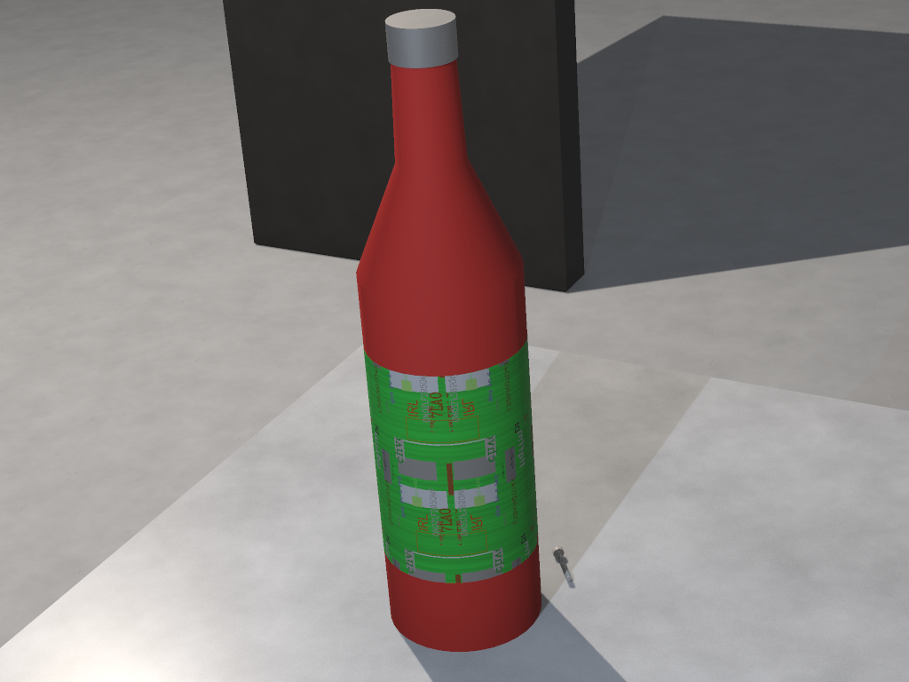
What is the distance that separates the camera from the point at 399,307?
0.742 meters

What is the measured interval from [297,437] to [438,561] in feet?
0.795

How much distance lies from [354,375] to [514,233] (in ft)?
5.009

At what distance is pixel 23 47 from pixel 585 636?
3489mm

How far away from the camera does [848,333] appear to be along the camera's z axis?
2413 mm

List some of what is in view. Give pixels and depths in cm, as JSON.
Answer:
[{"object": "bottle", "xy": [447, 369], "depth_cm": 75.1}]

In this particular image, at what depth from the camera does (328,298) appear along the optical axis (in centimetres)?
263.8

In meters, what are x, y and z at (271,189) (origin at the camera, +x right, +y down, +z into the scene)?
(-0.300, -0.248, 2.782)

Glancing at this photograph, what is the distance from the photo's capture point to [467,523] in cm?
78.6

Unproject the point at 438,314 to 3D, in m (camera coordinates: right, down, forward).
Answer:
(-0.007, -0.011, 0.739)

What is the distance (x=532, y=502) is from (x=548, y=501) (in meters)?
0.126

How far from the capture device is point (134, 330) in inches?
101.61

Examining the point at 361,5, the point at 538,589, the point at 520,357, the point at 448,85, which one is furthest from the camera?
the point at 361,5

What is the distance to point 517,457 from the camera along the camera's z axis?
0.787 meters

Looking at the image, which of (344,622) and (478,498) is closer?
(478,498)

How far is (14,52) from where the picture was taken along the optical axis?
3.995m

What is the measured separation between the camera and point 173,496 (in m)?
2.136

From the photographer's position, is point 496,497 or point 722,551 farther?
point 722,551
